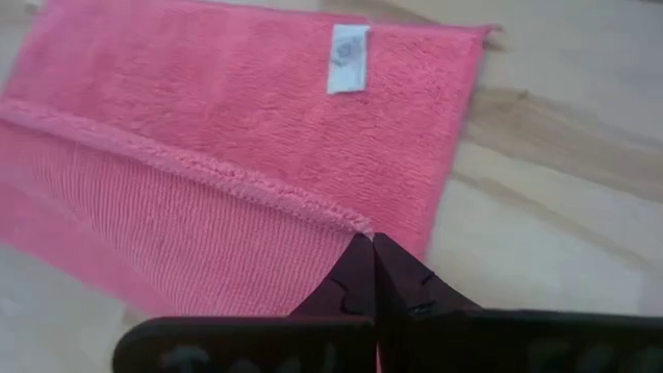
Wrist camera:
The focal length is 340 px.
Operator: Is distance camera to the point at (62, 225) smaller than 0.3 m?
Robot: Yes
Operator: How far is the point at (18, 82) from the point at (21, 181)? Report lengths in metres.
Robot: 0.090 m
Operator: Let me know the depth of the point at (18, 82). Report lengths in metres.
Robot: 0.239 m
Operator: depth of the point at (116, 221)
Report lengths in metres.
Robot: 0.180 m
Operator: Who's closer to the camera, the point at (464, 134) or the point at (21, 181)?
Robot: The point at (464, 134)
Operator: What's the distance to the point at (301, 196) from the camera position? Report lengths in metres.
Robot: 0.157 m
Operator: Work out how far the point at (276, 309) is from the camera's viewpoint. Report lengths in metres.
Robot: 0.153 m
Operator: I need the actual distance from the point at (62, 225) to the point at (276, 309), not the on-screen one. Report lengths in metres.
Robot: 0.138 m
